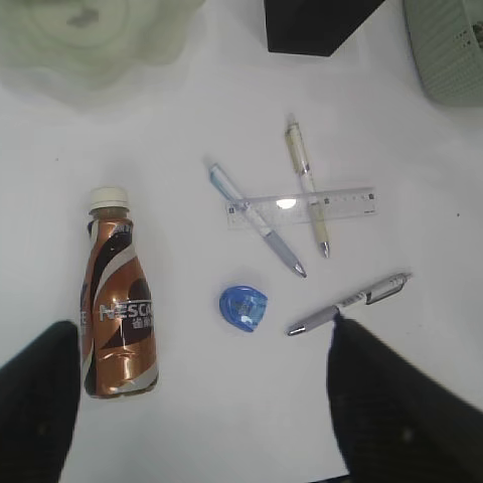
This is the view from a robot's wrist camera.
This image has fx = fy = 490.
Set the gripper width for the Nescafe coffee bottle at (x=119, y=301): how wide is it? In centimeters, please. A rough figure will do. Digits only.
5

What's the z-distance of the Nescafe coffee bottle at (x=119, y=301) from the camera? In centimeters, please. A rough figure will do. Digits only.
38

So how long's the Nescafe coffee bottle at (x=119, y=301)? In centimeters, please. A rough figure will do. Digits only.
16

